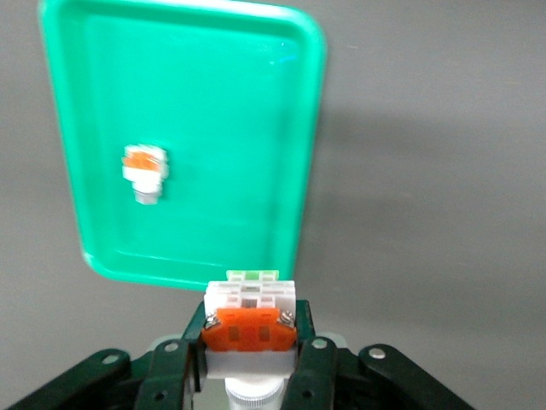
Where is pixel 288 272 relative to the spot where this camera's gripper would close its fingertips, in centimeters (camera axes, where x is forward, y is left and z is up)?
(25.2, -2.7, -1.7)

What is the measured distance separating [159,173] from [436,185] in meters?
0.317

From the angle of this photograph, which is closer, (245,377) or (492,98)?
(245,377)

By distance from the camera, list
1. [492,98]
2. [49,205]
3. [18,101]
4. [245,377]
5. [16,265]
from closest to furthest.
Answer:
[245,377], [492,98], [18,101], [49,205], [16,265]

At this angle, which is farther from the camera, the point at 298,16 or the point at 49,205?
the point at 49,205

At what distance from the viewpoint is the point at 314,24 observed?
0.973ft

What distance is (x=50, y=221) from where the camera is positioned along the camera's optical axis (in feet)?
1.426

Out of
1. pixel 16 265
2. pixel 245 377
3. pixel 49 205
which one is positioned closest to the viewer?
pixel 245 377

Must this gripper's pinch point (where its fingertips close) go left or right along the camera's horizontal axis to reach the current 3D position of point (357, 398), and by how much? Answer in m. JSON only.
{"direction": "right", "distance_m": 0.037}

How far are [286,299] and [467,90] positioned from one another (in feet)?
1.052

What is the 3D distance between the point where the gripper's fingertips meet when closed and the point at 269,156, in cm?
24.5

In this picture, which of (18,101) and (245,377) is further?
(18,101)

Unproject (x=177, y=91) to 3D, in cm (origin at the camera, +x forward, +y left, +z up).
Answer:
(35.2, 10.5, 12.5)

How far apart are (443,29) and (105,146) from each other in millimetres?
378

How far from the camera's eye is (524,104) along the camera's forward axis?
13.27 inches

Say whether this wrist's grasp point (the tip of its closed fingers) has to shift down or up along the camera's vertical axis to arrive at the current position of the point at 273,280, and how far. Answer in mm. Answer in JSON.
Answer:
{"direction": "up", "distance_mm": 31}

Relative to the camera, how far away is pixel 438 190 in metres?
0.384

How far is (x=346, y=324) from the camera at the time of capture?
485 millimetres

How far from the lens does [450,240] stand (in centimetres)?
41.3

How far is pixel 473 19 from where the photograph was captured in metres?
0.307

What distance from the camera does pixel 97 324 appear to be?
0.515 metres

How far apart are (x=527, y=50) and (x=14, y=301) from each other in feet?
2.402

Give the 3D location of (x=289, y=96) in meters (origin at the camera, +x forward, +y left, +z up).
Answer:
(0.348, -0.015, 0.117)

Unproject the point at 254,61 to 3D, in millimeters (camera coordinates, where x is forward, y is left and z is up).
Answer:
(335, 21, 149)

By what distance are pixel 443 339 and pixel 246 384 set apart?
45.7cm

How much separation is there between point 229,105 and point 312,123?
0.094 metres

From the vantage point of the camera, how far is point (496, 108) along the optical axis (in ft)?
1.115
